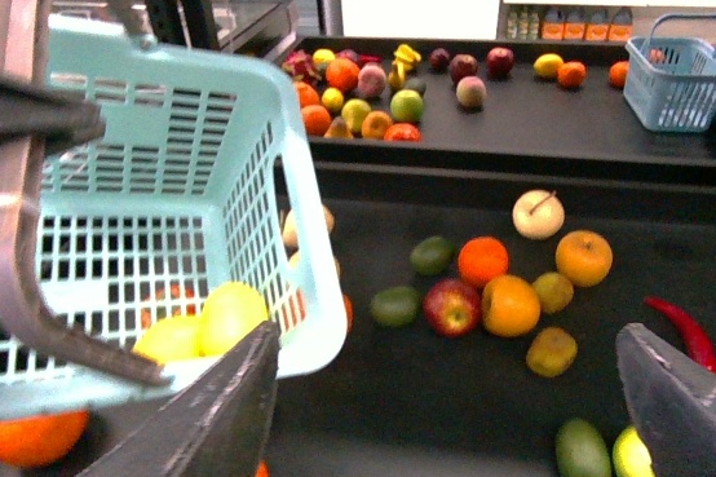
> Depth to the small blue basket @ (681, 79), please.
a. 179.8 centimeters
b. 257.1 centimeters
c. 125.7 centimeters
c. 125.7 centimeters
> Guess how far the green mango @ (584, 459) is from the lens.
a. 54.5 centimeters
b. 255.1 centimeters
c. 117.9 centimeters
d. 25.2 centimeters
a. 54.5 centimeters
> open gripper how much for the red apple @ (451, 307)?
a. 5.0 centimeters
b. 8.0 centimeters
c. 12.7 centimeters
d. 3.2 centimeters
b. 8.0 centimeters
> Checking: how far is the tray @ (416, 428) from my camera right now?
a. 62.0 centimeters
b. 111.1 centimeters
a. 62.0 centimeters
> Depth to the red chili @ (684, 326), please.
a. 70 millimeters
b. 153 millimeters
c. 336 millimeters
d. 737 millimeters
d. 737 millimeters
